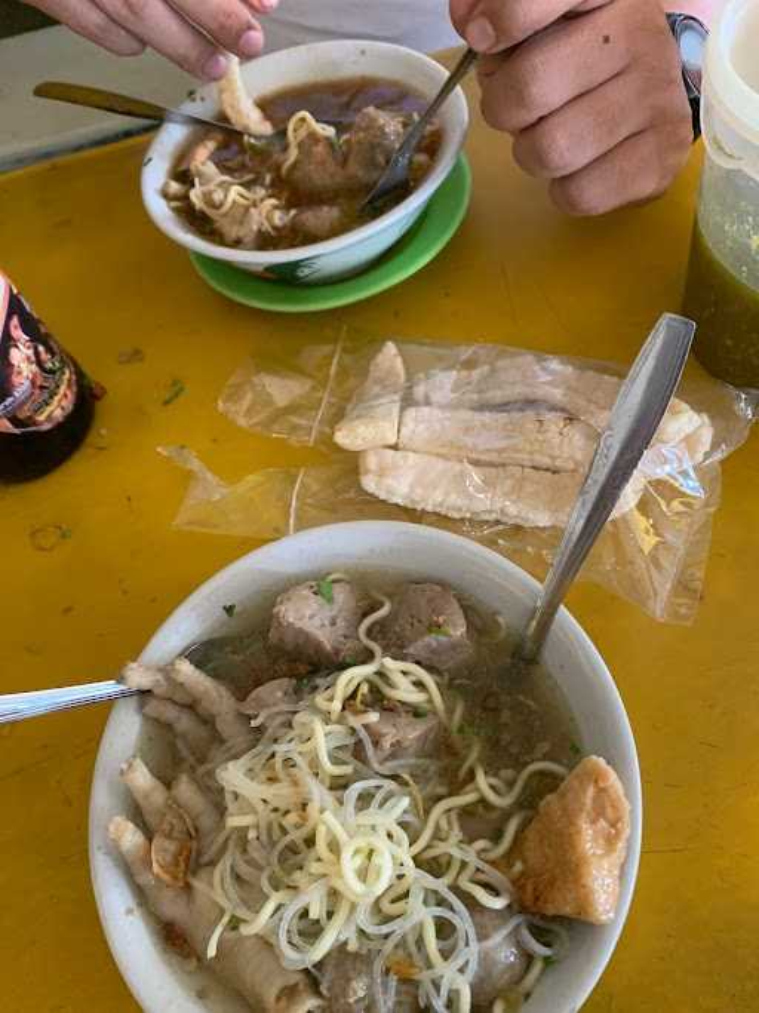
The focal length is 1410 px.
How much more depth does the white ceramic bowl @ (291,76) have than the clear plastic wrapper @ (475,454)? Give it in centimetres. 9.4 cm
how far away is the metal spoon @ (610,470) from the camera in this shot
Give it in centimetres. 44.9 cm
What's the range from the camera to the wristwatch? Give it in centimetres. 60.6 cm
